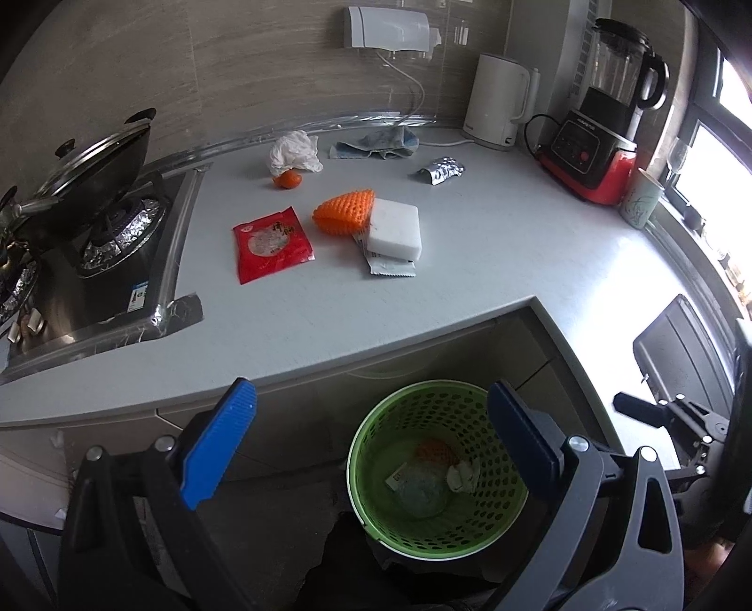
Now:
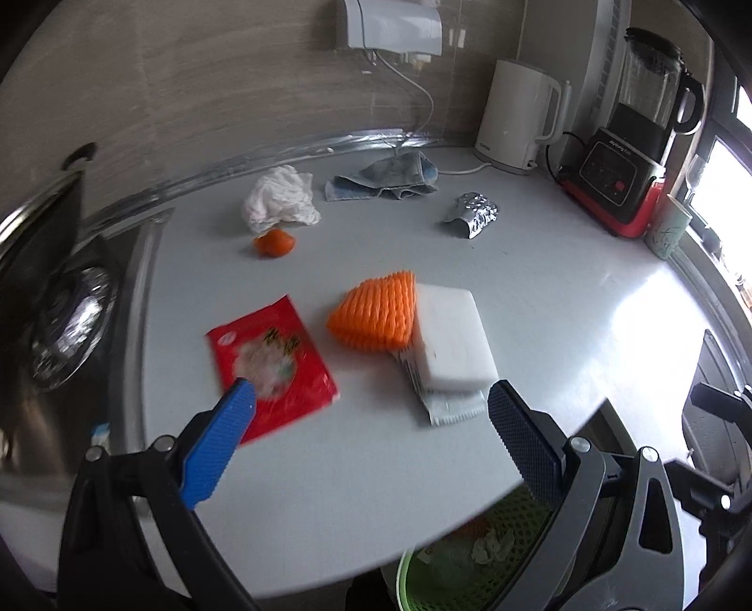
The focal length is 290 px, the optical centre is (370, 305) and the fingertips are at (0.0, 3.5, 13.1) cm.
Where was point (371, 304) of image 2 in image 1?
[338, 200]
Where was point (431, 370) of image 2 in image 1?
[371, 235]
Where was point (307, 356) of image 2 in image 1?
[297, 236]
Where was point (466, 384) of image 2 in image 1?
[396, 249]
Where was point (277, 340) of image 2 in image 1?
[279, 228]
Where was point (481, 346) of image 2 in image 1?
[412, 231]
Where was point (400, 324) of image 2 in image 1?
[356, 211]
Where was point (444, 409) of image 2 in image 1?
[382, 267]
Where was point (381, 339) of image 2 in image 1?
[344, 221]
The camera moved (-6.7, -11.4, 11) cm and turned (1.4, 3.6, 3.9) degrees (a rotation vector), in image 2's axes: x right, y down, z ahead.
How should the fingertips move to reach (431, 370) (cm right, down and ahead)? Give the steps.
Same point in image 1: (371, 235)
Lens distortion: small
Corrected for the turn = (371, 235) rotated by (-1.4, -3.6, -3.9) degrees = (348, 243)
Shift in y = 243 - 370 = -127 px
Pixels from centre = 243 - 305 = -62 px
Depth = (focal length × move down - pixels from centre × move ahead) / shift = (290 × (-11.4) - (-62) × 11) / (-127) = (-3306 - (-682)) / (-127) = -2624 / (-127) = 20.7 cm
Right of the camera ≈ 4.5 cm
Down from the camera ≈ 4.7 cm
From the fingertips = (right, down, depth) - fingertips = (4.5, 4.7, 20.7) - (0.0, 3.5, 13.1) = (4.5, 1.2, 7.6) cm
Would closing now pinch that exact spot? no
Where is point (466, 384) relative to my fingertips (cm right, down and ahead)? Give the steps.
Same point in image 1: (396, 249)
Lens distortion: small
Corrected for the turn = (396, 249) rotated by (-1.4, -3.6, -3.9) degrees = (374, 255)
Shift in y = 255 - 384 = -129 px
Pixels from centre = 255 - 305 = -50 px
Depth = (focal length × move down - pixels from centre × move ahead) / shift = (290 × (-11.4) - (-50) × 11) / (-129) = (-3306 - (-550)) / (-129) = -2756 / (-129) = 21.4 cm
Right of the camera ≈ 7.6 cm
Down from the camera ≈ 6.2 cm
From the fingertips = (right, down, depth) - fingertips = (7.6, 6.2, 21.4) - (0.0, 3.5, 13.1) = (7.6, 2.7, 8.3) cm
Would closing now pinch that exact spot? no
